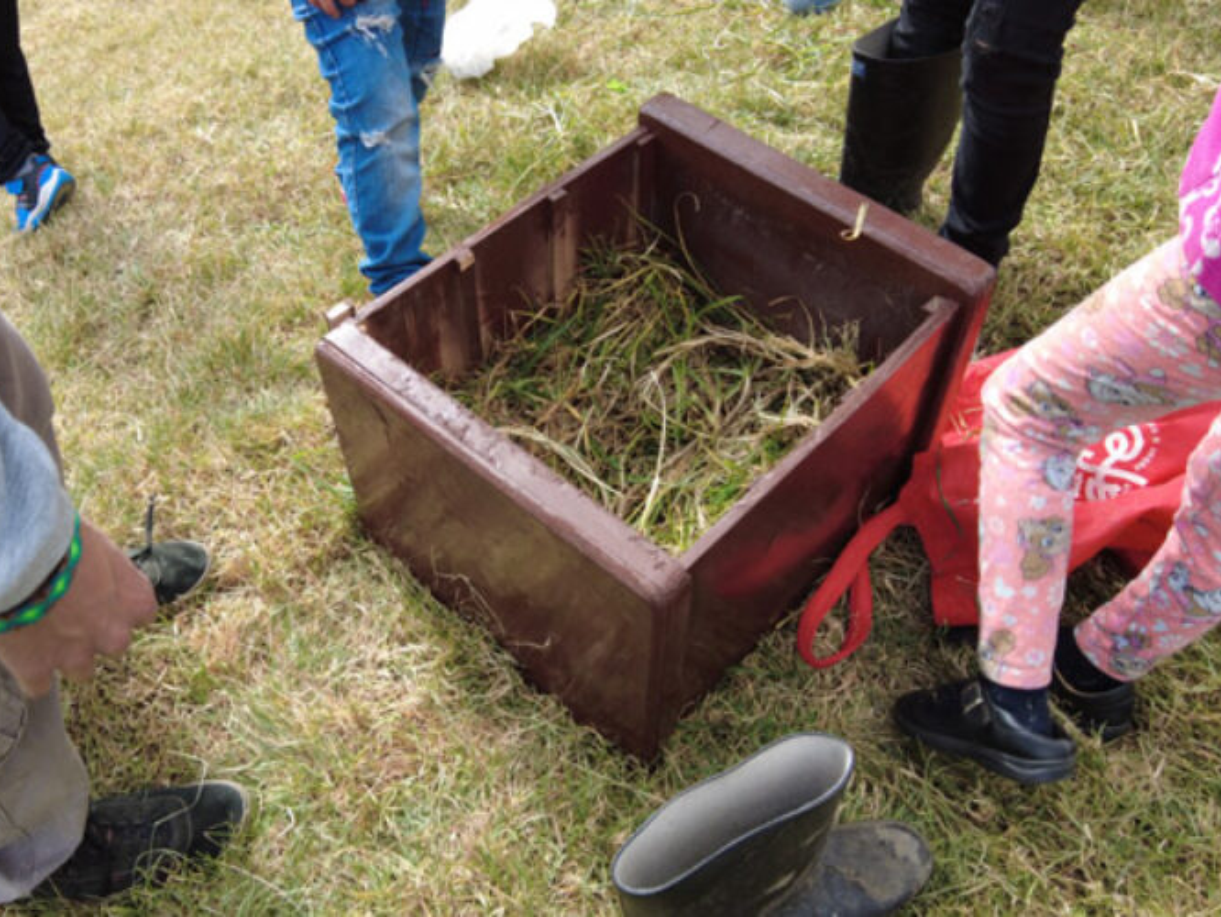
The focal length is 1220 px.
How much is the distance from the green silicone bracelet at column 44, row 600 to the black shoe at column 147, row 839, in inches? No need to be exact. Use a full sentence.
Between the green silicone bracelet at column 44, row 600 and the black shoe at column 147, row 839, the distance is 19 inches.
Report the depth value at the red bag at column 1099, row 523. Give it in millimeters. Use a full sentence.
Measured from the camera, the red bag at column 1099, row 523 is 1204 millimeters away.
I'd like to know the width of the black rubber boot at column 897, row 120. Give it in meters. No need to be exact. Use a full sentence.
The physical width of the black rubber boot at column 897, row 120 comes out to 0.13 meters.
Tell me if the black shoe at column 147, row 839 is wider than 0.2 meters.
No
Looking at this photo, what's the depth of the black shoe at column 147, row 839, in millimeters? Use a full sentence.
From where the picture was taken, the black shoe at column 147, row 839 is about 1194 millimeters away.
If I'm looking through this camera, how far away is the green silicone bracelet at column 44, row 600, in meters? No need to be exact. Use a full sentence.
The distance between the lens and the green silicone bracelet at column 44, row 600 is 0.80 meters.
